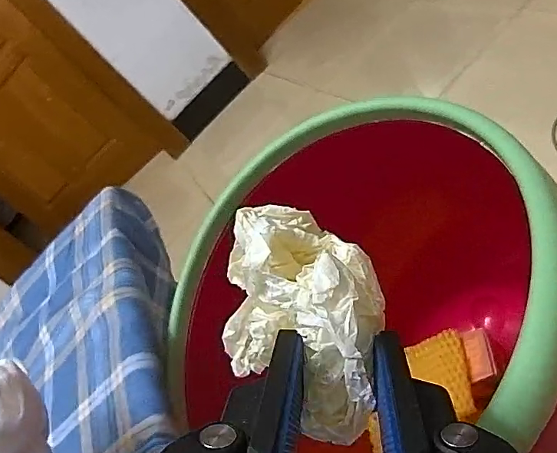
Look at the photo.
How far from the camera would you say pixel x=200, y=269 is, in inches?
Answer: roughly 12.3 inches
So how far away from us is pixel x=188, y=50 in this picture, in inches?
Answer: roughly 69.2 inches
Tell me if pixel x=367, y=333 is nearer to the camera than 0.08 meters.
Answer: nope
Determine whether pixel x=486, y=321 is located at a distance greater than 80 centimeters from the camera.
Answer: nope
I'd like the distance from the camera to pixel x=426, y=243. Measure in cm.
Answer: roughly 33.1 centimeters
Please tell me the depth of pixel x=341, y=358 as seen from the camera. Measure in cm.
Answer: roughly 11.5 centimeters
